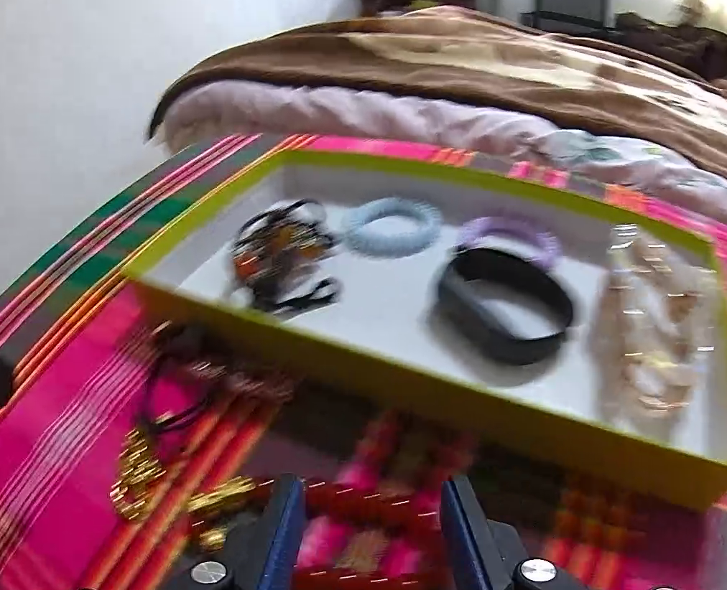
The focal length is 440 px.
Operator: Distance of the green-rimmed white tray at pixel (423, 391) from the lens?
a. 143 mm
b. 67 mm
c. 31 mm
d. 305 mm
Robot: a
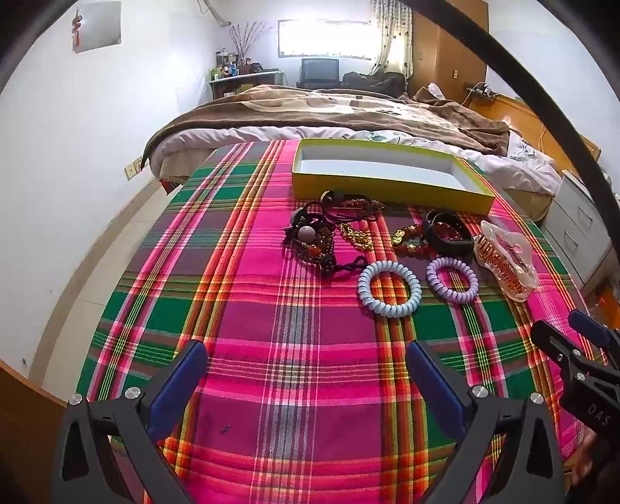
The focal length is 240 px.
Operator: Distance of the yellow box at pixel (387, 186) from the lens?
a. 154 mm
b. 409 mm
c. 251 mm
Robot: c
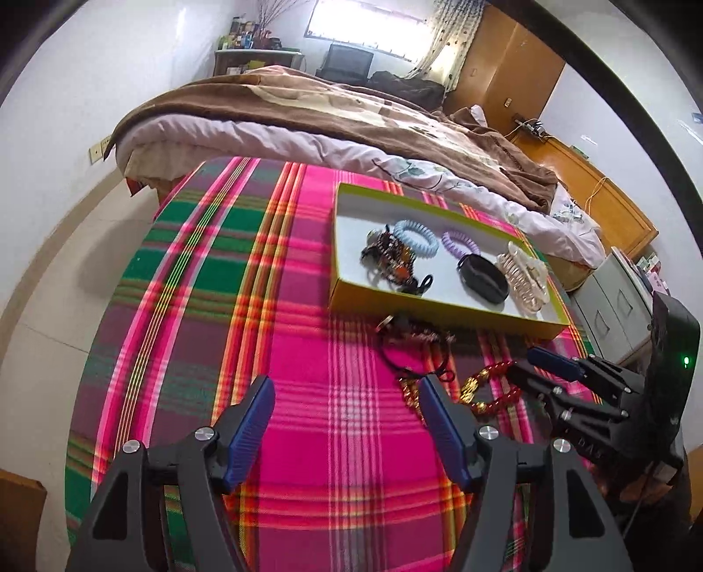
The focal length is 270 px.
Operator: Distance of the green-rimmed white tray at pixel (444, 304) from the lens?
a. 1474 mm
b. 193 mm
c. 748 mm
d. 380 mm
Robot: b
